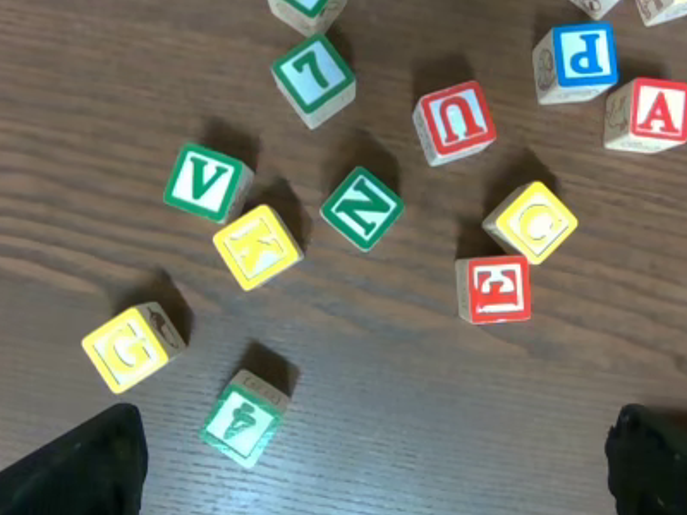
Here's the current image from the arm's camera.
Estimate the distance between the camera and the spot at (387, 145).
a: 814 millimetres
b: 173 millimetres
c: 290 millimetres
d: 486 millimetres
c: 290 millimetres
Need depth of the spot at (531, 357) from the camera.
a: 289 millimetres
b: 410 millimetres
a: 289 millimetres
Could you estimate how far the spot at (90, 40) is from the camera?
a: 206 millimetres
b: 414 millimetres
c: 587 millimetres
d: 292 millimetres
d: 292 millimetres
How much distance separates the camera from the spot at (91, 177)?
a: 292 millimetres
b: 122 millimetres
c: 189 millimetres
a: 292 millimetres
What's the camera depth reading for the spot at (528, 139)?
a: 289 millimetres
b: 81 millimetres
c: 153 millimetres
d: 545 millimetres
a: 289 millimetres
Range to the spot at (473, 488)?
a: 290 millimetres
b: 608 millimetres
a: 290 millimetres
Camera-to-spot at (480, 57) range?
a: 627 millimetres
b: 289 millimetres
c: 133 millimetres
b: 289 millimetres
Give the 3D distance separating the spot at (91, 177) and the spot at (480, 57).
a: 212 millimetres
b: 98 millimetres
a: 212 millimetres
